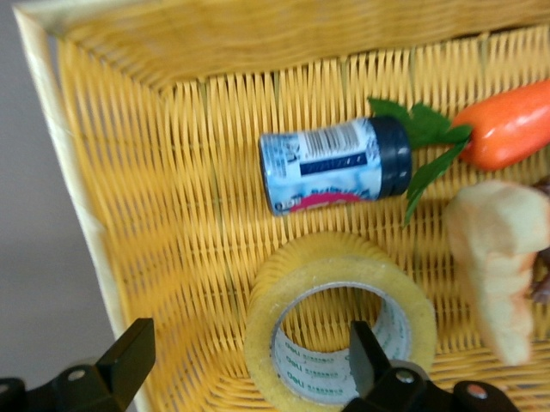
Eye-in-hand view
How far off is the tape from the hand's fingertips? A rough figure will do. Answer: 7 centimetres
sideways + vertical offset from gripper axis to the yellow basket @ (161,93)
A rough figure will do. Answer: left: 6 centimetres, up: 12 centimetres
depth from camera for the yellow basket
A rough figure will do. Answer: 20 centimetres
